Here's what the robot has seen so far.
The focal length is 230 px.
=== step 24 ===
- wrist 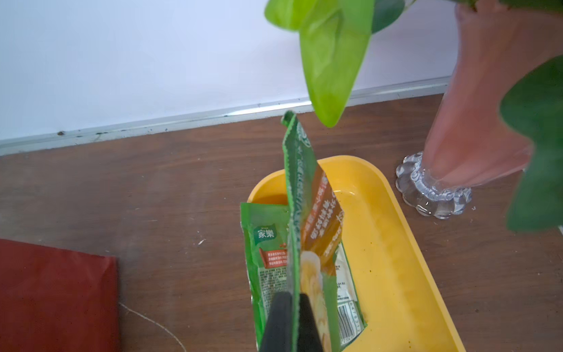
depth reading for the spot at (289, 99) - 0.42 m
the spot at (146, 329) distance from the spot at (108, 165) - 0.27 m
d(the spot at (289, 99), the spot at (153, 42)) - 0.23 m
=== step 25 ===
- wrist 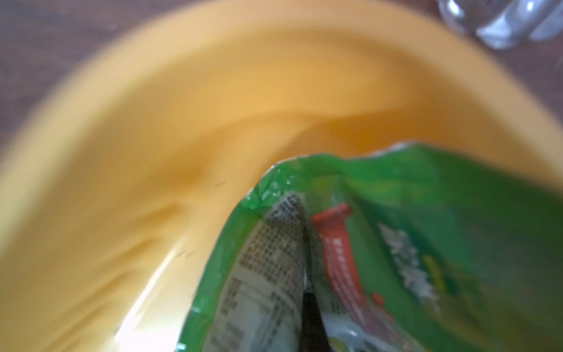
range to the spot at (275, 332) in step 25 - 0.07 m
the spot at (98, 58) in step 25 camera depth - 0.09 m
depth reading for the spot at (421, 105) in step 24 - 0.39 m
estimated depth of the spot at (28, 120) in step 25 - 0.09 m
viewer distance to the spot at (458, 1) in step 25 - 0.09 m
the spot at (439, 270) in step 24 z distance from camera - 0.28 m
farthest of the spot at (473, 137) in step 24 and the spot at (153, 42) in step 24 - The spot at (153, 42) in step 24
